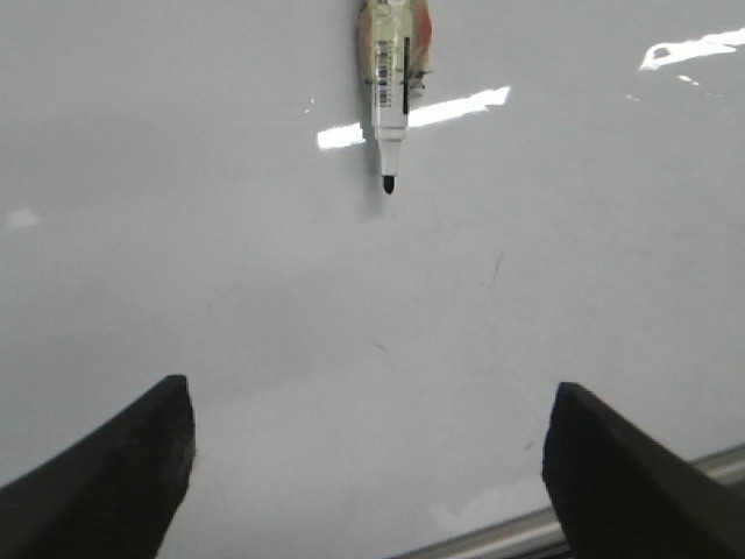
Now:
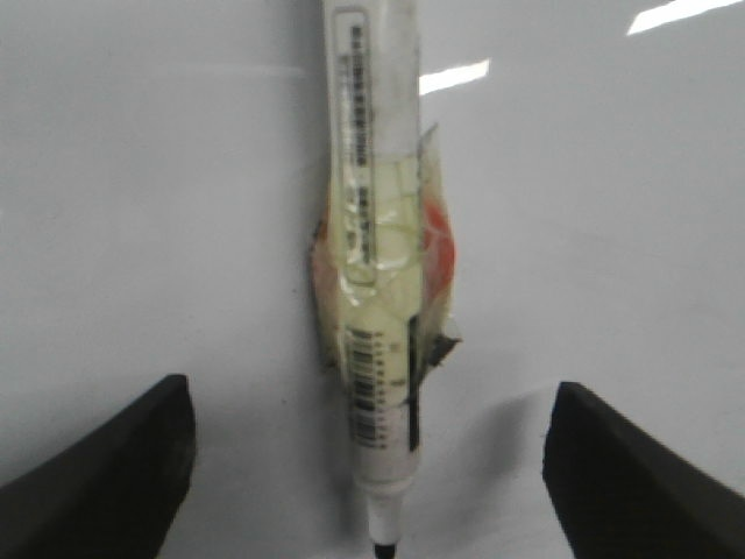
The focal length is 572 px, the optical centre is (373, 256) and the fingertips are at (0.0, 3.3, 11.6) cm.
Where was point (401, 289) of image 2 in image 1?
[401, 20]
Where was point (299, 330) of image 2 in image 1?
[349, 74]
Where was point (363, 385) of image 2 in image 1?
[382, 71]
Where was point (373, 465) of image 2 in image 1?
[384, 117]
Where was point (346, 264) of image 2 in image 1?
[376, 8]
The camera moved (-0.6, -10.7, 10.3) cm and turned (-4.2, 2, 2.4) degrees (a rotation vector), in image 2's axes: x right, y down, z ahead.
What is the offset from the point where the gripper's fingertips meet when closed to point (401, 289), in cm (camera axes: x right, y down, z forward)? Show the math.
Match in image 1: (401, 20)
Lens distortion: small
Corrected for the turn = (401, 20) rotated by (4.2, -2, -2.4) degrees = (370, -31)
Parallax in y = -31 - 289 = -320 px
Pixels from centre = -31 - 256 = -287 px
Depth = (focal length * move down - pixels from centre * move ahead) / parallax = (572 * (-10.7) - (-287) * 10.3) / (-320) = (-6120.4 - (-2956.1)) / (-320) = -3164.3 / (-320) = 9.9 cm
Right of the camera = (x - centre x) * depth / focal length = (401 - 373) * 9.9 / 572 = 0.5 cm
Down from the camera = (y - centre y) * depth / focal length = (289 - 256) * 9.9 / 572 = 0.6 cm
Offset = (right, down, depth) - fingertips = (0.5, 0.6, 9.9) - (0.0, 3.3, 11.6) = (0.5, -2.7, -1.7) cm
Is that point where the fingertips would close? no
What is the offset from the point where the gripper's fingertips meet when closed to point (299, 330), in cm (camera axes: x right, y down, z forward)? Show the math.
Match in image 1: (349, 74)
Lens distortion: small
Corrected for the turn = (349, 74) rotated by (4.2, -2, -2.4) degrees = (319, 28)
Parallax in y = 28 - 330 = -302 px
Pixels from centre = 28 - 256 = -228 px
Depth = (focal length * move down - pixels from centre * move ahead) / parallax = (572 * (-10.7) - (-228) * 10.3) / (-302) = (-6120.4 - (-2348.4)) / (-302) = -3772 / (-302) = 12.5 cm
Right of the camera = (x - centre x) * depth / focal length = (299 - 373) * 12.5 / 572 = -1.6 cm
Down from the camera = (y - centre y) * depth / focal length = (330 - 256) * 12.5 / 572 = 1.6 cm
Offset = (right, down, depth) - fingertips = (-1.6, 1.6, 12.5) - (0.0, 3.3, 11.6) = (-1.6, -1.7, 0.9) cm
Is that point where the fingertips would close? maybe
